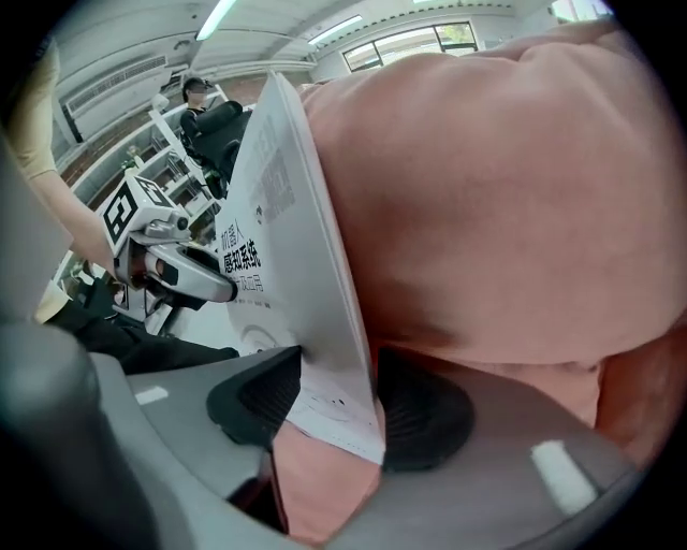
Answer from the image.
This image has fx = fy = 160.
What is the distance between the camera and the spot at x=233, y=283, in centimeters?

roughly 16.1 cm

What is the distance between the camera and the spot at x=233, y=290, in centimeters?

roughly 15.8 cm

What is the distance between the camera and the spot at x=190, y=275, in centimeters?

roughly 12.9 cm

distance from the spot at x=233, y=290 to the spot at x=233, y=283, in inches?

roughly 0.3 in

